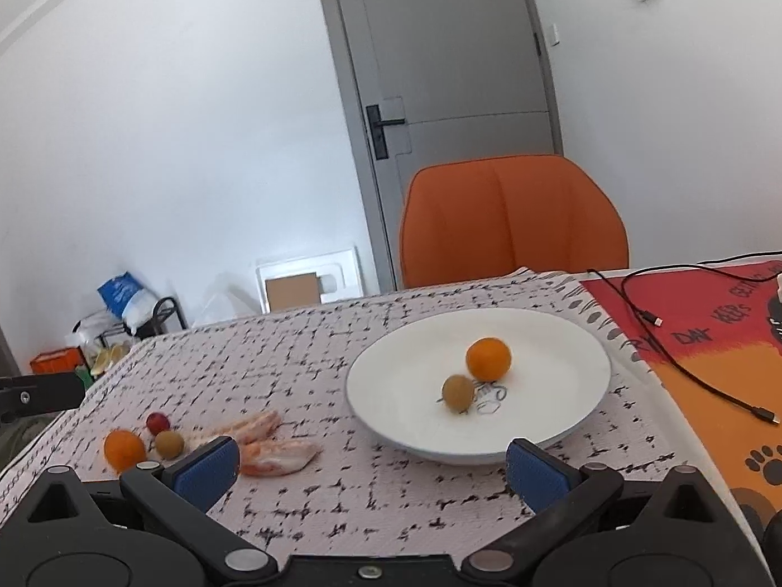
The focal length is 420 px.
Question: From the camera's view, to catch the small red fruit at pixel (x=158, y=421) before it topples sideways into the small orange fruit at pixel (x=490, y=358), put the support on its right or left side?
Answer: right

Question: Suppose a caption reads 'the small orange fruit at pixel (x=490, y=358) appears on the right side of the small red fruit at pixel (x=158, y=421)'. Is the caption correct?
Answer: yes

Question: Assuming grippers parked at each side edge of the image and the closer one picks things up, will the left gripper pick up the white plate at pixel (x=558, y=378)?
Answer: no

